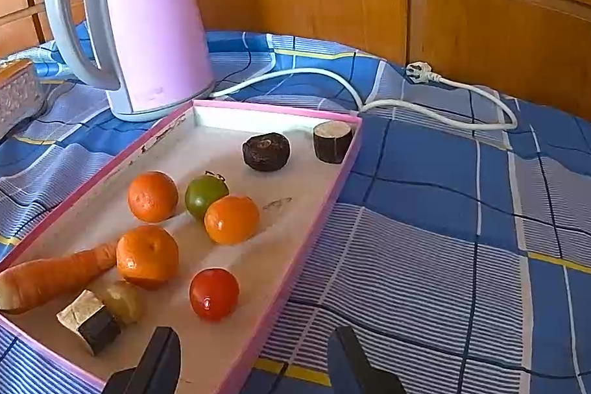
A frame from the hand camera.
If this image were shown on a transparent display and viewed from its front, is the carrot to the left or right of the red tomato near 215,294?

left

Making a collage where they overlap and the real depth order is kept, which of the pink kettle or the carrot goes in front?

the carrot

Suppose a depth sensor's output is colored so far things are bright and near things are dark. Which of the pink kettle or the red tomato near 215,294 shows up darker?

the red tomato

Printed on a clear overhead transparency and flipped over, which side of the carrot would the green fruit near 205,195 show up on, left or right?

left

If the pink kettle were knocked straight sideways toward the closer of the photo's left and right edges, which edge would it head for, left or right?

left

